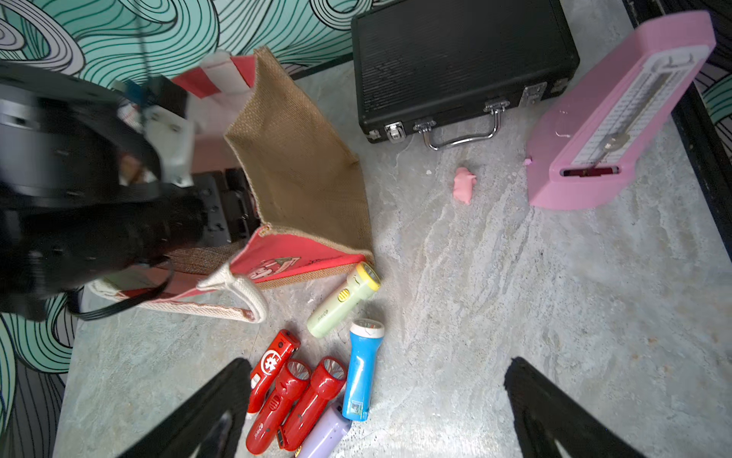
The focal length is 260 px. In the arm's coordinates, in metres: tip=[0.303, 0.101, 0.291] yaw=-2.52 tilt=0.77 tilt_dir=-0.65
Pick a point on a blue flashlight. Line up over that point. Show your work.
Blue flashlight: pixel (367, 329)
Where the gripper would land: (428, 320)
Error right in the image ≈ -0.077 m
Error up in the image ≈ -0.011 m
Image right, in the arm's axes = (cos(yaw), sin(yaw)) = (cos(-2.52), sin(-2.52)) = (-0.813, -0.582)
Image up, in the arm's axes = (-sin(yaw), cos(yaw)) = (0.582, -0.813)
Move = error right · image right + error up · image up = -0.077 · (-0.813, -0.582) + (-0.011) · (0.582, -0.813) = (0.056, 0.054) m
Goal = tip + move = (0.303, 0.101) + (0.056, 0.054) = (0.359, 0.155) m
Length of the move = √(0.056² + 0.054²) = 0.078 m
Already lined up (within 0.02 m)? 0.078 ≥ 0.02, so no
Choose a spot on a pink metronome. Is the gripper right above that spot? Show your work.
Pink metronome: pixel (591, 137)
Where the gripper would land: (428, 320)
Error right in the image ≈ 0.174 m
Error up in the image ≈ 0.171 m
Image right, in the arm's axes = (cos(yaw), sin(yaw)) = (cos(-2.52), sin(-2.52)) = (-0.813, -0.582)
Image up, in the arm's axes = (-sin(yaw), cos(yaw)) = (0.582, -0.813)
Move = error right · image right + error up · image up = 0.174 · (-0.813, -0.582) + 0.171 · (0.582, -0.813) = (-0.042, -0.240) m
Goal = tip + move = (0.303, 0.101) + (-0.042, -0.240) = (0.261, -0.139) m
Length of the move = √((-0.042)² + (-0.240)²) = 0.244 m
Lined up (within 0.02 m)? 0.244 ≥ 0.02, so no
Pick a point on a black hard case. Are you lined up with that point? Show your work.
Black hard case: pixel (443, 56)
Where the gripper would land: (428, 320)
Error right in the image ≈ 0.043 m
Error up in the image ≈ 0.350 m
Image right, in the arm's axes = (cos(yaw), sin(yaw)) = (cos(-2.52), sin(-2.52)) = (-0.813, -0.582)
Image up, in the arm's axes = (-sin(yaw), cos(yaw)) = (0.582, -0.813)
Move = error right · image right + error up · image up = 0.043 · (-0.813, -0.582) + 0.350 · (0.582, -0.813) = (0.169, -0.310) m
Goal = tip + move = (0.303, 0.101) + (0.169, -0.310) = (0.472, -0.209) m
Length of the move = √(0.169² + (-0.310)²) = 0.353 m
Lined up (within 0.02 m)? 0.353 ≥ 0.02, so no
